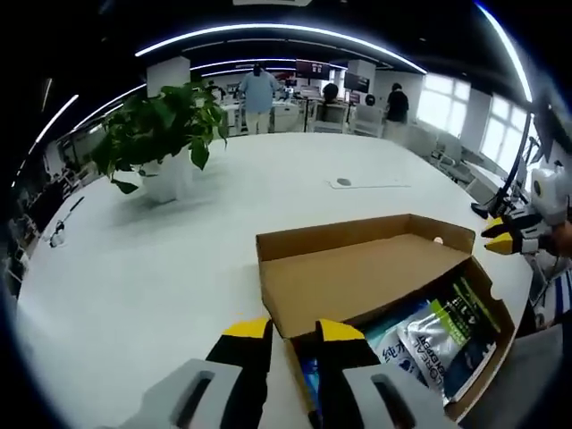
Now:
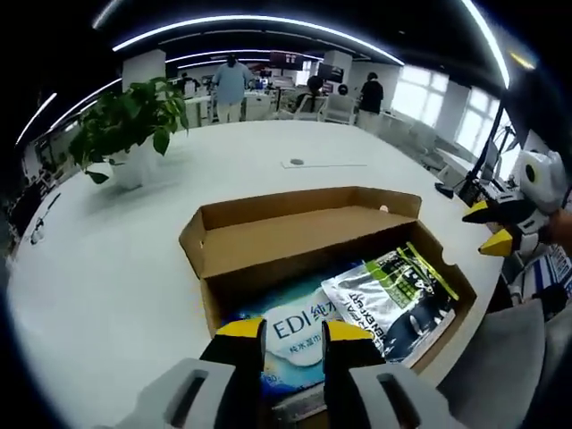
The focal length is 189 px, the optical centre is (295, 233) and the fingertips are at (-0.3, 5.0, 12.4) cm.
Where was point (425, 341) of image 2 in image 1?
[473, 374]
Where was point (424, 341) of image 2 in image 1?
[472, 375]
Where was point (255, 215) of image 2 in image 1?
[315, 247]
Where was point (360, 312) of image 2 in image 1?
[427, 352]
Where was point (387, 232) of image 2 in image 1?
[450, 272]
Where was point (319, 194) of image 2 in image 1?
[378, 224]
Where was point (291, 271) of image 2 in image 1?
[370, 318]
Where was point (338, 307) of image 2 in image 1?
[409, 349]
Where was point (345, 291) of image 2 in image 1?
[415, 333]
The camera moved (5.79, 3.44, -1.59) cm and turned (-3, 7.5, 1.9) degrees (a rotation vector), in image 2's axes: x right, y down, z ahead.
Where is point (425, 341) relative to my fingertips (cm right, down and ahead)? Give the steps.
Same point in image 1: (473, 374)
Lens distortion: too large to triangulate
Estimated depth ≈ 13.8 cm
Right of the camera ≈ 13.8 cm
Down from the camera ≈ 11.4 cm
Offset = (right, down, depth) − fingertips = (13.8, 11.4, 13.8) − (-0.3, 5.0, 12.4) = (14.1, 6.4, 1.4) cm
Between the fingers? no
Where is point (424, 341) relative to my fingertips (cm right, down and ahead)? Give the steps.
Same point in image 1: (472, 375)
Lens distortion: too large to triangulate
Estimated depth ≈ 13.8 cm
Right of the camera ≈ 13.5 cm
Down from the camera ≈ 11.4 cm
Offset = (right, down, depth) − fingertips = (13.5, 11.4, 13.8) − (-0.3, 5.0, 12.4) = (13.8, 6.4, 1.4) cm
Between the fingers? no
